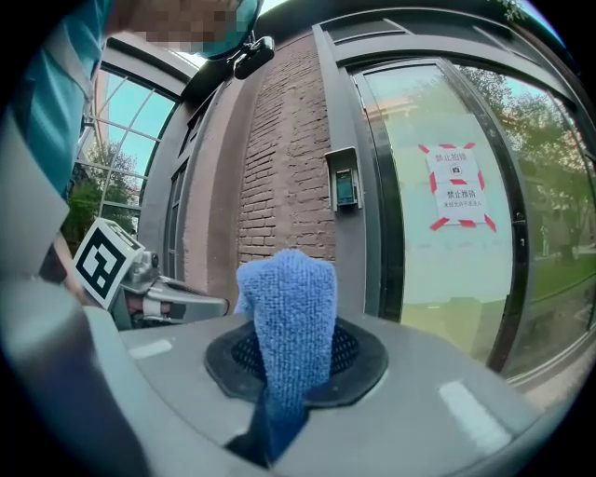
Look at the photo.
Depth estimate for point (266, 250), please. Use cm. Number only.
92

Give the depth of point (317, 198) relative to the camera. Use cm. Number only.
78

How far off is point (413, 279) from whoever took this picture? Use cm. Number only.
55

From where the camera stands, is point (354, 231) or point (251, 256) closer?
point (354, 231)

